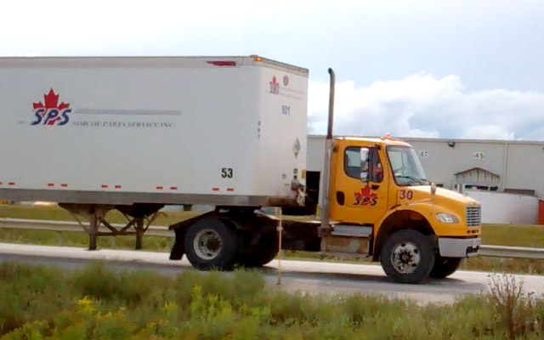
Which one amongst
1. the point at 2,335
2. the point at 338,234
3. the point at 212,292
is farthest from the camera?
the point at 338,234

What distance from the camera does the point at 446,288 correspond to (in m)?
17.3

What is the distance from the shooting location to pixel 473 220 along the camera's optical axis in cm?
1817

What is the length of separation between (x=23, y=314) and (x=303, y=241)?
27.6ft

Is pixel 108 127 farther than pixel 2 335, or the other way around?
pixel 108 127

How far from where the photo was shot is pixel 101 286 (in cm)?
1352

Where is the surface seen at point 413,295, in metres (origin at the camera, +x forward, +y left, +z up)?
(15.71, -2.18, -1.93)

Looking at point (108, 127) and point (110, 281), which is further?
point (108, 127)

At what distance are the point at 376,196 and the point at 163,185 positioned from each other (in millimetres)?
3971

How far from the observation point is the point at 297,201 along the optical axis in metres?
19.4

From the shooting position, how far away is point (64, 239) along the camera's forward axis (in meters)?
29.3

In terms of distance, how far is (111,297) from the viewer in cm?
1309

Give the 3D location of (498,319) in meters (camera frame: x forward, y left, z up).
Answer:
(11.13, -2.47, -1.63)

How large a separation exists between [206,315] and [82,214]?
925 centimetres

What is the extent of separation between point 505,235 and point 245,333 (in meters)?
23.9

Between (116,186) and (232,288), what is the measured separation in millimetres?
6620

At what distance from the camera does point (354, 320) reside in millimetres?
11805

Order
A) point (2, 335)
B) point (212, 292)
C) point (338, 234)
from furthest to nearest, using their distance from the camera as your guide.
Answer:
point (338, 234) > point (212, 292) > point (2, 335)

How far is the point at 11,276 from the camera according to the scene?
1405 cm

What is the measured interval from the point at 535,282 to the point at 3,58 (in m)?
11.2

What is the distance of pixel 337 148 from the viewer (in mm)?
18719

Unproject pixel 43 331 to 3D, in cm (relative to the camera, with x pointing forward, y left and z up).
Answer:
(1049, 235, -166)
